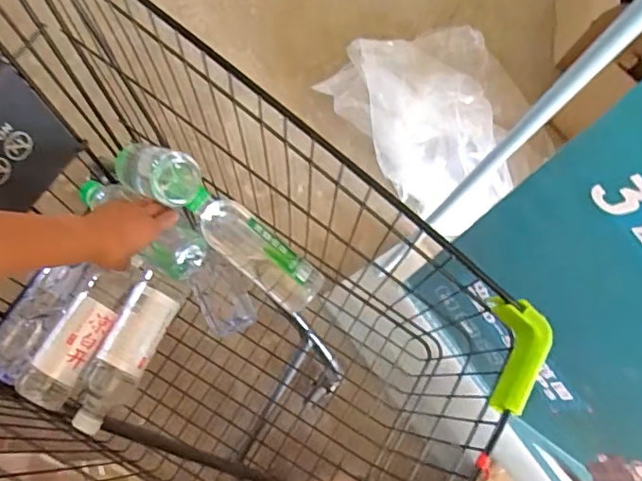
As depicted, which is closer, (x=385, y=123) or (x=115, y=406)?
(x=115, y=406)

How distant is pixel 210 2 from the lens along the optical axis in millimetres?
1354

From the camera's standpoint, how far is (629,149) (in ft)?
1.70

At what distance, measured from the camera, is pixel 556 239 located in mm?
654

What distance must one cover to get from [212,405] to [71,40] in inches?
18.62

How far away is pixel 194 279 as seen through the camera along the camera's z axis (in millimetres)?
702

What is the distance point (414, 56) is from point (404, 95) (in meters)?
0.16

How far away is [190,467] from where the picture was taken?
2.060 feet

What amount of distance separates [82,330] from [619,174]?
0.60 meters

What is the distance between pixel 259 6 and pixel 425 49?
1.418 feet

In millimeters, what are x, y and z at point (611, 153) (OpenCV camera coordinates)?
(264, -80, 533)

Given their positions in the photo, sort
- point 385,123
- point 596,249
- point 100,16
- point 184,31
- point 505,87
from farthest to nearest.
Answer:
point 505,87 → point 385,123 → point 596,249 → point 100,16 → point 184,31

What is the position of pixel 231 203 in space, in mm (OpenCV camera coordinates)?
(-113, -45, 653)

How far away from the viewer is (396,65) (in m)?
1.22

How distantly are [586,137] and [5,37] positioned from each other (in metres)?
0.58

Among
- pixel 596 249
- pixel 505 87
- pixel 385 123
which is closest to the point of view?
pixel 596 249

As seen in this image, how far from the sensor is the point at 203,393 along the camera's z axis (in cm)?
66.8

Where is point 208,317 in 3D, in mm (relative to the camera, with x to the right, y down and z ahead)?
(-150, 103, 691)

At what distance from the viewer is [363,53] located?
121.9 centimetres

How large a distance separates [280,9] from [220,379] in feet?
3.39

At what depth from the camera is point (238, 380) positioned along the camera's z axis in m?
0.68

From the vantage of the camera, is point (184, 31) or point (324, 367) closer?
point (184, 31)
